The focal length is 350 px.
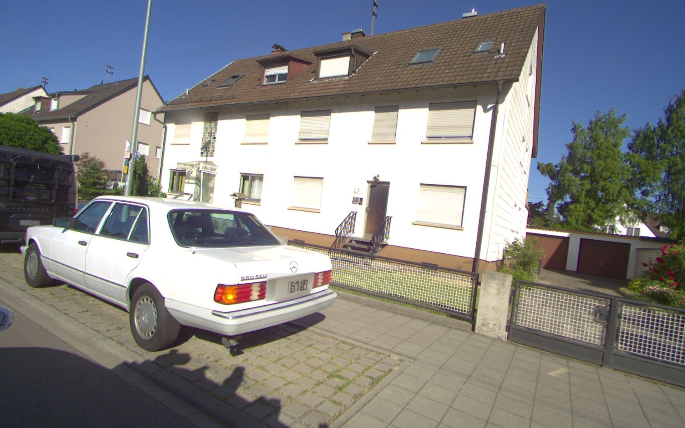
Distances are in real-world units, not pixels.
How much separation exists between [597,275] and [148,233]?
24914 millimetres

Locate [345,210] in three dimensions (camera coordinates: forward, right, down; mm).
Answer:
(13507, 66, -473)

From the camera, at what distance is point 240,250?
3.67m

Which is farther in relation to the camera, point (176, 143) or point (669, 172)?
point (669, 172)

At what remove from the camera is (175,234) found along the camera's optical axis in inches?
138

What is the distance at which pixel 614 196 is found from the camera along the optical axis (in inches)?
1394

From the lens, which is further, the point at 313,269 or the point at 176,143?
the point at 176,143

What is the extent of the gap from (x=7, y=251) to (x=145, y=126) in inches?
1016

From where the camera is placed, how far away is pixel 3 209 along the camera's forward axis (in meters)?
6.75

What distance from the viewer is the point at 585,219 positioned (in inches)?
1351

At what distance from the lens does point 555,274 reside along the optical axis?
20333mm

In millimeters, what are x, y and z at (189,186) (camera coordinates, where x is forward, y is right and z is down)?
(18598, -8148, -1911)

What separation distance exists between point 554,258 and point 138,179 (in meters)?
23.2

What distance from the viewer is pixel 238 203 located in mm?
14600

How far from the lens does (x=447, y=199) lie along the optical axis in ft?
38.0

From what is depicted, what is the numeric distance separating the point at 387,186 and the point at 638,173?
36.9m

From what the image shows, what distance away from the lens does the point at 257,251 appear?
3733 mm

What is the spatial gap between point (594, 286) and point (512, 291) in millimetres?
13319

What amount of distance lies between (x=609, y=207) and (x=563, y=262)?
1585cm

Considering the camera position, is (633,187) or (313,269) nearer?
(313,269)

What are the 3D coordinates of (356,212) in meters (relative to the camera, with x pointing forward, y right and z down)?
(13.25, 0.47, -0.42)

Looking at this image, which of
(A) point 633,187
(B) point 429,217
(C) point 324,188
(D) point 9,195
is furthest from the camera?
(A) point 633,187

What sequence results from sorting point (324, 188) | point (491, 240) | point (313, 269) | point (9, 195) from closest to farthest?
1. point (313, 269)
2. point (9, 195)
3. point (491, 240)
4. point (324, 188)
